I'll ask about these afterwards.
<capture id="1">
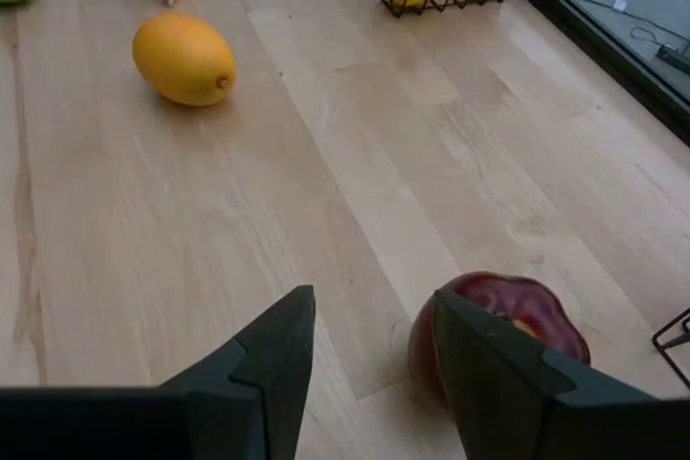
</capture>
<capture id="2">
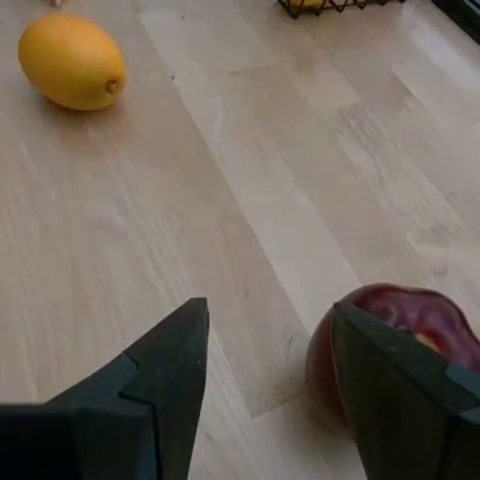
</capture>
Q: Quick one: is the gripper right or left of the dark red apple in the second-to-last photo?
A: Left
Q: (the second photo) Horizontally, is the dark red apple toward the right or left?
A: Right
